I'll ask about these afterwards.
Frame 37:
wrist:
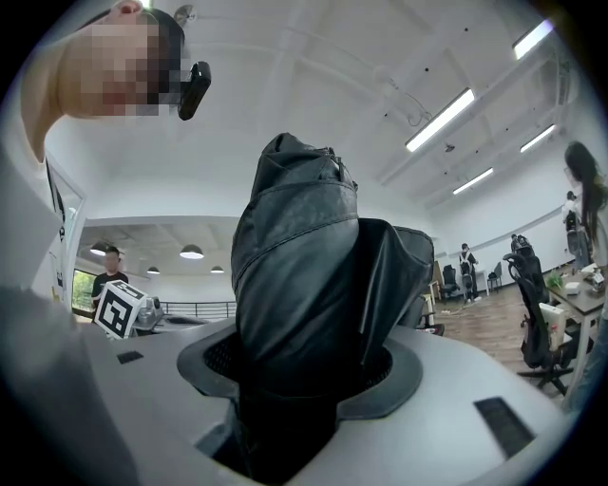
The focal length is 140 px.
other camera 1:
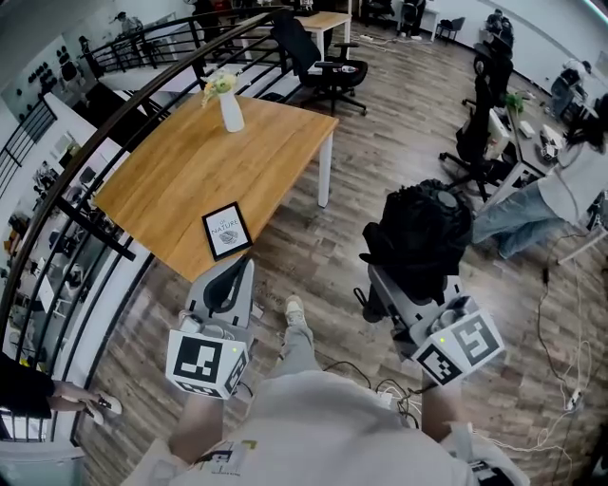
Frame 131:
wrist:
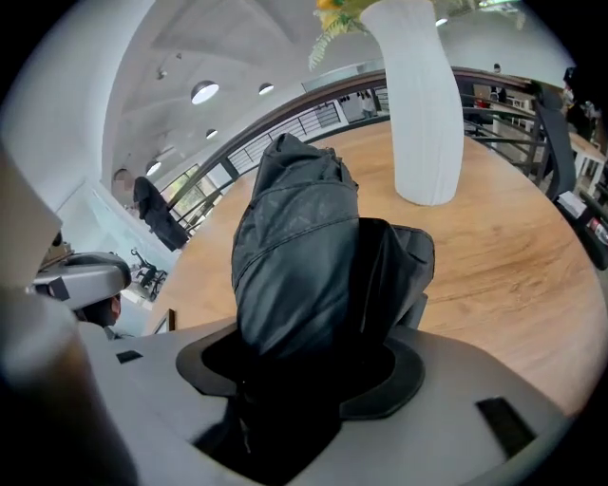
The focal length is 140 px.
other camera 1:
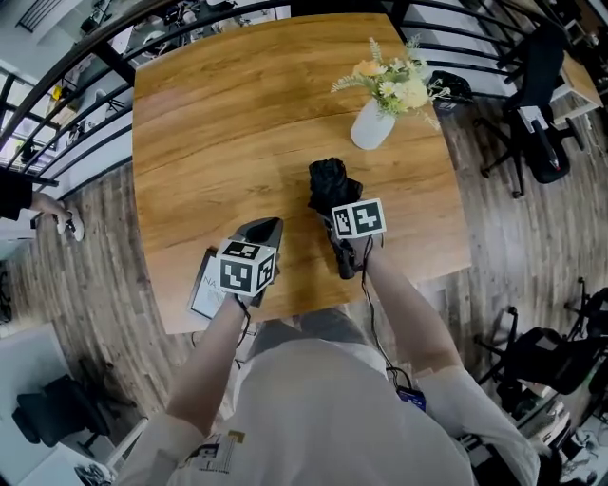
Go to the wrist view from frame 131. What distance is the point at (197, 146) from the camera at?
3.47 meters
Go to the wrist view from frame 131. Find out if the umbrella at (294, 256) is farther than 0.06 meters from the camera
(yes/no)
Yes
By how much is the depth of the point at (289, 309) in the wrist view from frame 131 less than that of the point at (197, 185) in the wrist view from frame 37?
1.30 meters
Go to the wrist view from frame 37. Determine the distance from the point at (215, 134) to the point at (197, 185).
0.89 meters
